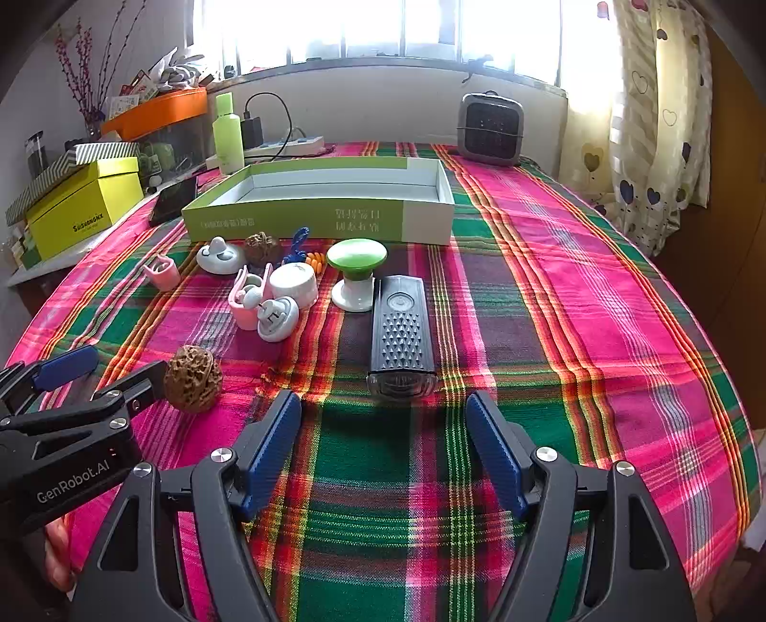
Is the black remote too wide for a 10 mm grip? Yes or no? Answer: Yes.
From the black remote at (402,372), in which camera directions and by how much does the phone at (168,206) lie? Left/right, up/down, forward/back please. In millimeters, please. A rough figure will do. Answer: left: 305, up: 180 and forward: 199
